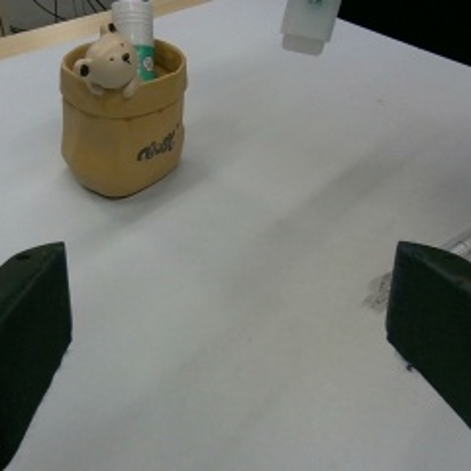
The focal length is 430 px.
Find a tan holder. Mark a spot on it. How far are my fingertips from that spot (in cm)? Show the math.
Where the fingertips would meet: at (232, 264), depth ≈ 11.4 cm
Tan holder: at (122, 142), depth ≈ 25.4 cm
Ahead = object depth − fingertip depth = 25.4 − 11.4 = 14.0 cm
Right of the fingertips ≈ -5.3 cm
Down from the fingertips ≈ -6.3 cm
Distance = √(ahead² + right² + down²) = √(14.0² + (-5.3)² + (-6.3)²) = 16.2 cm
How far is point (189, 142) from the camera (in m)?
0.337
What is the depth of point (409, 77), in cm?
44.5
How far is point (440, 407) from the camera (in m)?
0.202
